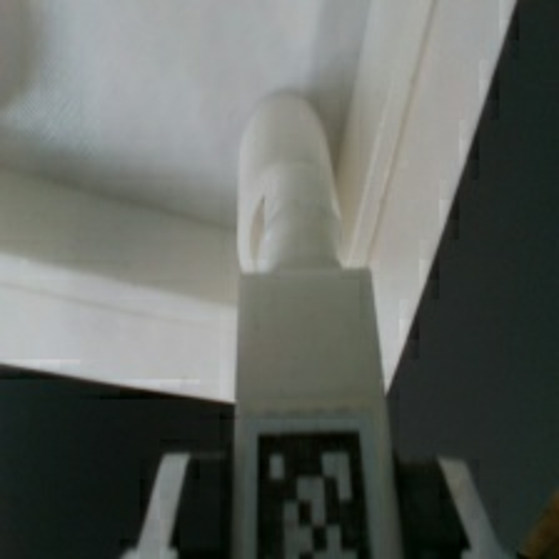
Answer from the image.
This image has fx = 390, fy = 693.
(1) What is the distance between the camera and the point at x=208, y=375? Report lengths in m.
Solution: 0.134 meters
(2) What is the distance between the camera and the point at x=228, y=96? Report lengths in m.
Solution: 0.126 meters
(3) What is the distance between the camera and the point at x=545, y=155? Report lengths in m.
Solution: 0.146 meters
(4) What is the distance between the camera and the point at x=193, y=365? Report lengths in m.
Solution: 0.132 meters
